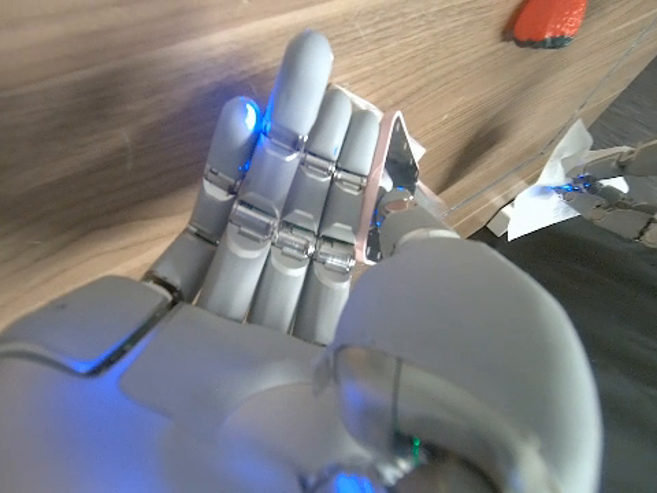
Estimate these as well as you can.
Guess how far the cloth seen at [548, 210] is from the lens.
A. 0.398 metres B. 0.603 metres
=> A.
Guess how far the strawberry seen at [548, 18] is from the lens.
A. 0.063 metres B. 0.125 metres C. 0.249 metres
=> C.
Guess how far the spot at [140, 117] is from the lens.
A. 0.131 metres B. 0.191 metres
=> A.
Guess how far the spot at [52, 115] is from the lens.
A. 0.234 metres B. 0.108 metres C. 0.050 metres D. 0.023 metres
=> B.
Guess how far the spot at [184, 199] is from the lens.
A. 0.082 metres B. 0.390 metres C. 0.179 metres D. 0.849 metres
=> C.
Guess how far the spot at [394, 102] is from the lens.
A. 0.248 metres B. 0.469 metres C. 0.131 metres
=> A.
